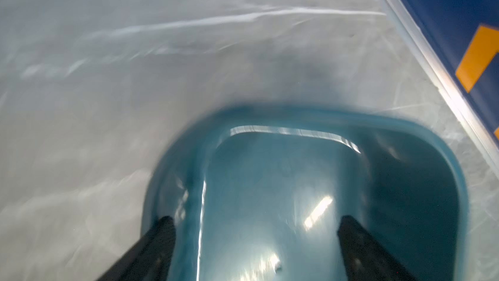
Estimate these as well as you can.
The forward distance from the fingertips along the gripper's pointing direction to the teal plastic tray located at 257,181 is 2 inches.
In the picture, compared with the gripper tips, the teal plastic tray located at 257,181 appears higher.
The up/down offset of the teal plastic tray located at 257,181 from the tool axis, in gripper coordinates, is 1 inch down.
